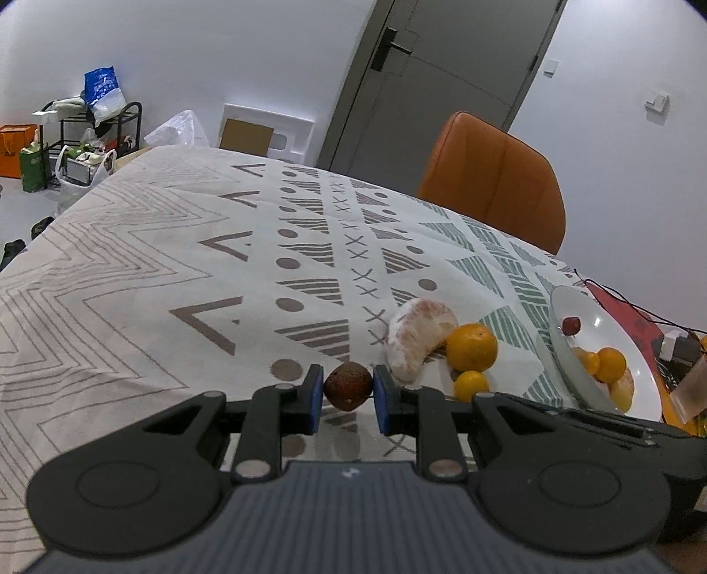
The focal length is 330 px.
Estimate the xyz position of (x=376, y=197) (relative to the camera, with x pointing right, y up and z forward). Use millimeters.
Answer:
(35, 129, 419)

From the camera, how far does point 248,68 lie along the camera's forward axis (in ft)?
3.992

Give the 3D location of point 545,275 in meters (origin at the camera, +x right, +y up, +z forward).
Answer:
(0.297, 0.029, 0.435)

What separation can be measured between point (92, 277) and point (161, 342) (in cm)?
7.9

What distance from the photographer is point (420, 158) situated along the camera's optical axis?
61.96 inches

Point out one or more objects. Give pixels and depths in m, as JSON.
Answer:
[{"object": "small dark brown fruit", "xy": [348, 385], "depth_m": 0.135}]

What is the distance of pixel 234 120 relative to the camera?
4.380 feet

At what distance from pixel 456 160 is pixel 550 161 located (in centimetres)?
91.0

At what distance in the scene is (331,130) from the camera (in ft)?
4.797

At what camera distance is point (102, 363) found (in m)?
0.137

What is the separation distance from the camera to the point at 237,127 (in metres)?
1.356

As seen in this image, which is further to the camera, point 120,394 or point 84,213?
point 84,213

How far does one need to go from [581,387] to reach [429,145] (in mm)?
1563

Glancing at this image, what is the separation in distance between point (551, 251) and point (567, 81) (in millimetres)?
1016

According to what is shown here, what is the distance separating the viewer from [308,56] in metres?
1.212

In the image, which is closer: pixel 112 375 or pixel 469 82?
pixel 112 375

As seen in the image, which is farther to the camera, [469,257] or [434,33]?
[434,33]

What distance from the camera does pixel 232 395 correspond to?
0.520ft
